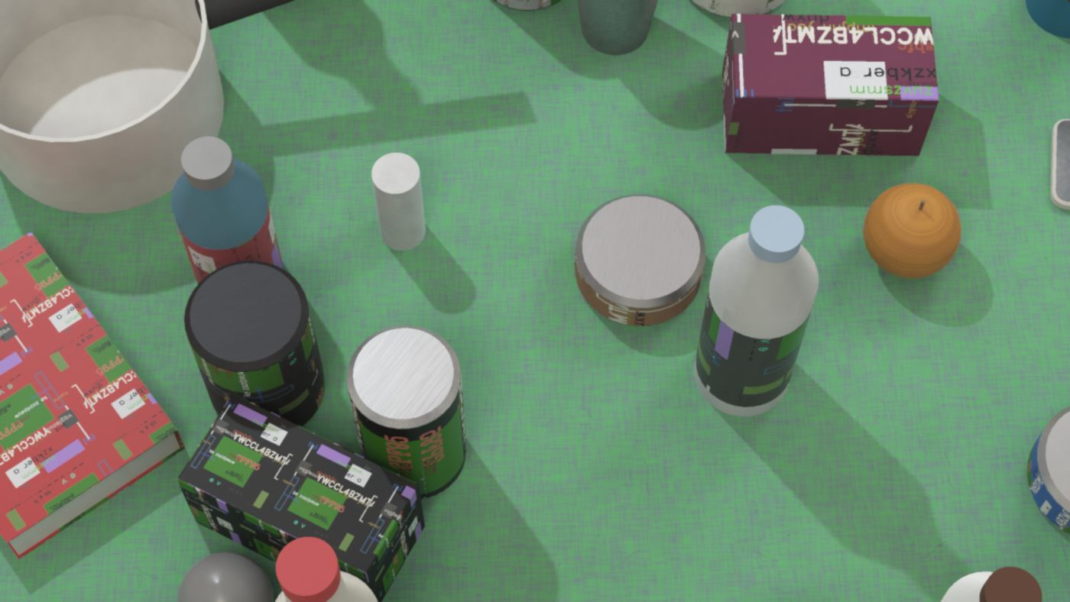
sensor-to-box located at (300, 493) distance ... 1082 mm
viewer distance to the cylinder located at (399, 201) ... 1182 mm
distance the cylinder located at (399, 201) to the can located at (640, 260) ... 160 mm
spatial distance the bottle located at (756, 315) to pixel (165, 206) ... 430 mm
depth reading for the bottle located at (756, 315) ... 1064 mm
